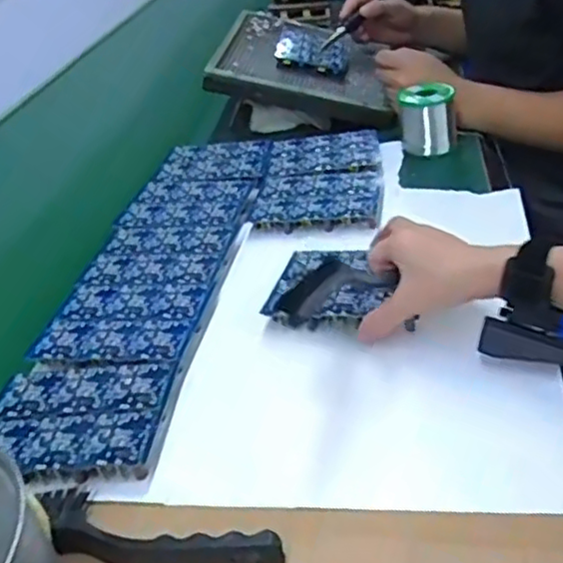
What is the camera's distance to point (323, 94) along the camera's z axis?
867 millimetres

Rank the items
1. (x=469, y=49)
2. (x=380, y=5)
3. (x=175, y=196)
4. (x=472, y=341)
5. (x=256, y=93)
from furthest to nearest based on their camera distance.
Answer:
(x=469, y=49), (x=380, y=5), (x=256, y=93), (x=175, y=196), (x=472, y=341)

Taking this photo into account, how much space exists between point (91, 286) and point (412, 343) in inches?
12.02

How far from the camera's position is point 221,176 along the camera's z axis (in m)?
0.797

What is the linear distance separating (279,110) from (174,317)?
1.412ft

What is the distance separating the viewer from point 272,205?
28.52 inches

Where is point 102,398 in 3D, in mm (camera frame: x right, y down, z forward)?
(-130, 84, 526)

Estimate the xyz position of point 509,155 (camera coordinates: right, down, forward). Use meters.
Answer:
(0.304, -0.168, 0.867)

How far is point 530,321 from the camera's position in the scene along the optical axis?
474 mm

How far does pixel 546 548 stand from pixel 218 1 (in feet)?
5.022

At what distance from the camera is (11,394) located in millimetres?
547

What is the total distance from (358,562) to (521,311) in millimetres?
201

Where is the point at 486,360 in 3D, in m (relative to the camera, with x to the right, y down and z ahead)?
(0.153, 0.058, 0.500)

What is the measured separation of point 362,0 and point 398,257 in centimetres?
58.8

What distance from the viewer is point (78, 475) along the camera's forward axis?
0.481 m

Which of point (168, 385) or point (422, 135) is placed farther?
point (422, 135)

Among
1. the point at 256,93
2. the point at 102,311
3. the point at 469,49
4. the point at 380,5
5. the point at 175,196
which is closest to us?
the point at 102,311

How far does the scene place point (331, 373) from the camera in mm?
545

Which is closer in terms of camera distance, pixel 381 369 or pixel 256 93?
pixel 381 369

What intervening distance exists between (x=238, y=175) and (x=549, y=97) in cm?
38.1

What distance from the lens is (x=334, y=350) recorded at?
1.793ft

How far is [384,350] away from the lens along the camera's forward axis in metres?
0.534
